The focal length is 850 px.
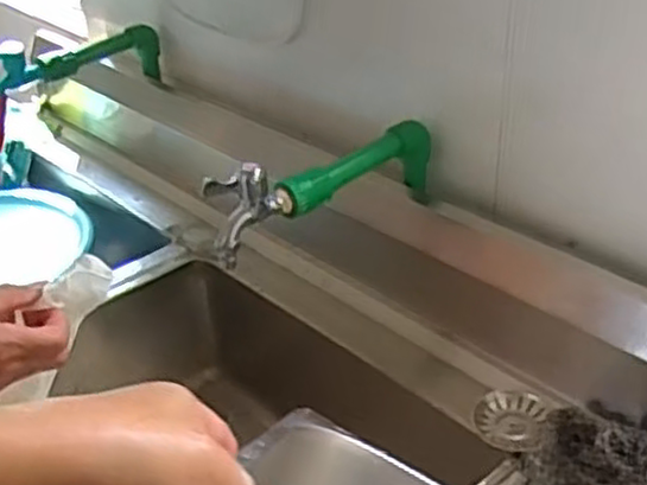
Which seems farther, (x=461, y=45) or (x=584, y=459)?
(x=461, y=45)

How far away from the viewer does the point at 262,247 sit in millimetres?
1007

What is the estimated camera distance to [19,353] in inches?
20.99

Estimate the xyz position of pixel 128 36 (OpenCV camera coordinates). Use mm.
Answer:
(-258, -274, 1138)

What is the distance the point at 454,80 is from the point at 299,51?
0.22m

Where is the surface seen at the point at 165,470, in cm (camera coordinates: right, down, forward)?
(-5.9, 8.5, 31.6)

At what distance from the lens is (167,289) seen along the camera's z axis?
1.02m

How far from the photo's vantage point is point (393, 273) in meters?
0.93

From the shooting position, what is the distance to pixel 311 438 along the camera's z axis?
543mm

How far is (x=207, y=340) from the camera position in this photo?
3.497ft

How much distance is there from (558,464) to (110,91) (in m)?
0.86

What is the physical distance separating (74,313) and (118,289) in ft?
1.29

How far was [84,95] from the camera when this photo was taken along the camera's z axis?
139.6cm

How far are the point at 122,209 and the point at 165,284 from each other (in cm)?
17.2

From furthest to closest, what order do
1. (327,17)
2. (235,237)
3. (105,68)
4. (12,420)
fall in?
(105,68) → (327,17) → (235,237) → (12,420)

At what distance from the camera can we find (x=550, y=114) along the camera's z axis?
0.76 m

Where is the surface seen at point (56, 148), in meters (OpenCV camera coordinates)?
(-0.402, -0.141, 1.292)

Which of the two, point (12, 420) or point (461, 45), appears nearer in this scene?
point (12, 420)

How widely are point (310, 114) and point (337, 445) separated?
54.0 cm

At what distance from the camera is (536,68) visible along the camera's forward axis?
29.50 inches

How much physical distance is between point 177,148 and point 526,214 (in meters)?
0.56

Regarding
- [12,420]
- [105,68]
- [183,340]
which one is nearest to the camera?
[12,420]

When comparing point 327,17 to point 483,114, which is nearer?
point 483,114
